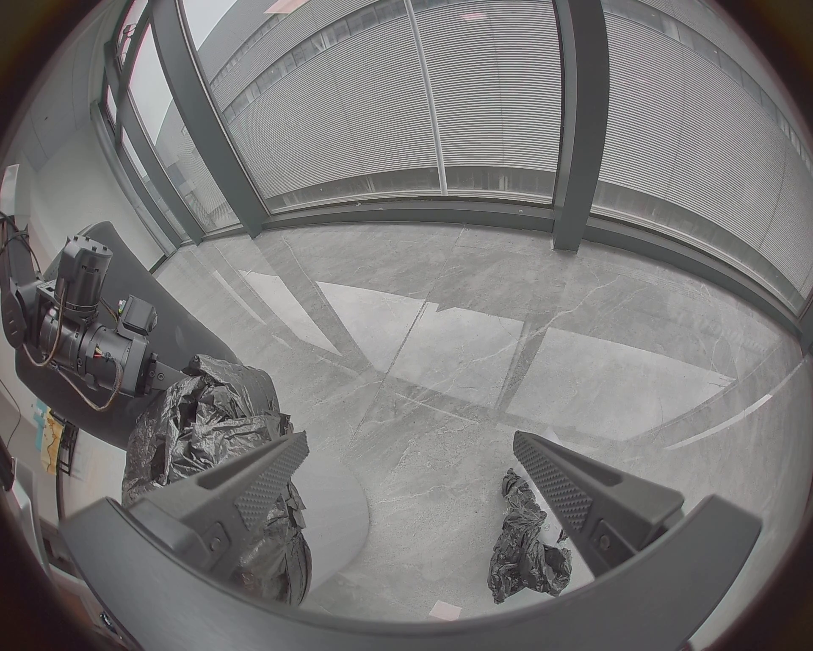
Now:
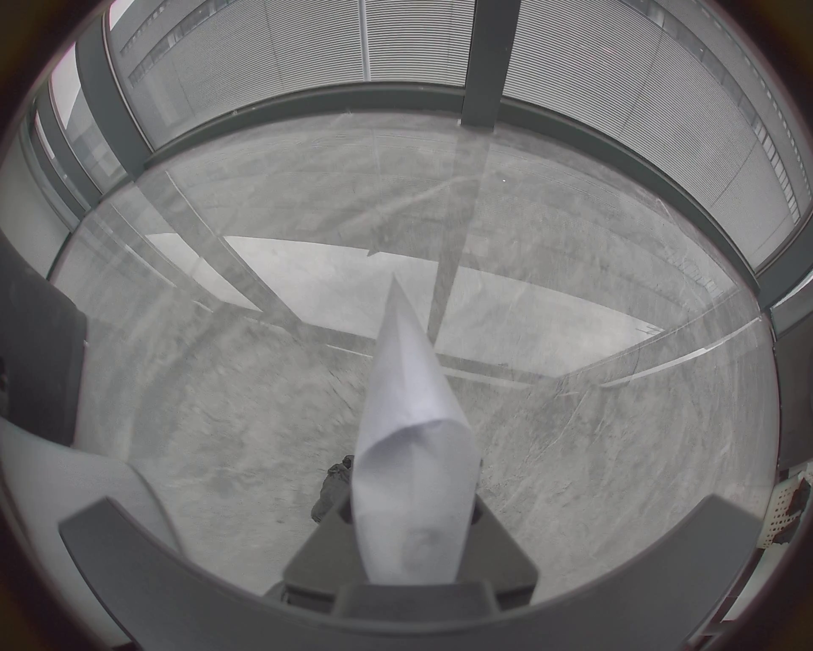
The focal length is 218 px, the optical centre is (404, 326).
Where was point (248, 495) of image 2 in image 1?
[458, 500]
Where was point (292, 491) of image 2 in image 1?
[486, 494]
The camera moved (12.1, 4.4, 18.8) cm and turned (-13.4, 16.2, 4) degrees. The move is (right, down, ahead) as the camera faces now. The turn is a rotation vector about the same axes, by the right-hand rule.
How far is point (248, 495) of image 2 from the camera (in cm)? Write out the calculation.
In image 1: (458, 500)
Lens distortion: too large to triangulate
Depth by eye ≈ 11.1 cm
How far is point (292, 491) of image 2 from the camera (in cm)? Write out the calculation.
In image 1: (486, 494)
Lens distortion: too large to triangulate
Depth by eye ≈ 11.5 cm
